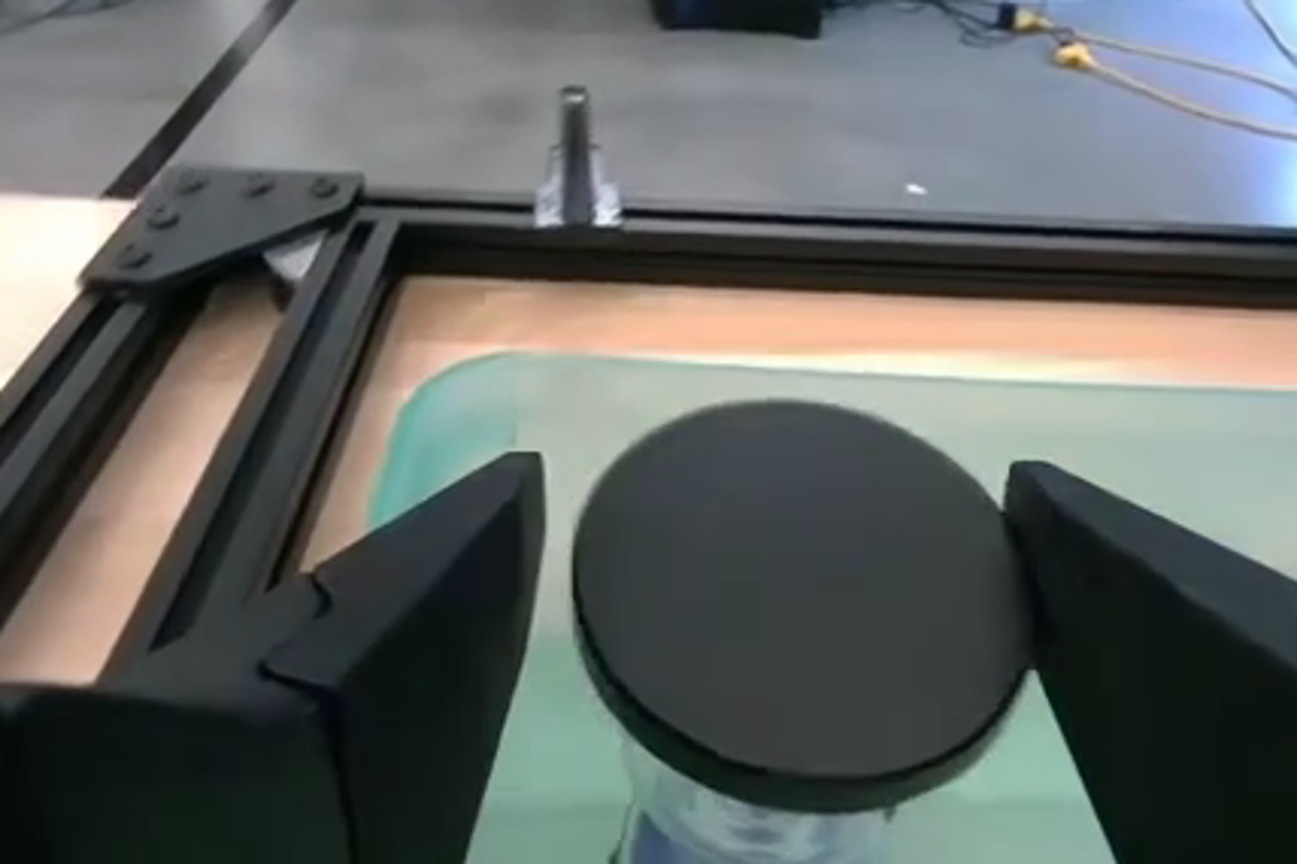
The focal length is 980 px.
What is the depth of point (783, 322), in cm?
29.9
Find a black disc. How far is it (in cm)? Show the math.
Position in the image: (801, 589)
Edge pixels: (577, 607), (1025, 607)
Apparent size = 1025 - 577 = 448 px
Real size ≈ 4.3 cm
Distance = focal length · real size / apparent size = 980 · 4.3 / 448 = 9.4 cm
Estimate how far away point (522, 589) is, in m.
0.096
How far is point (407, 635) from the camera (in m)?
0.069
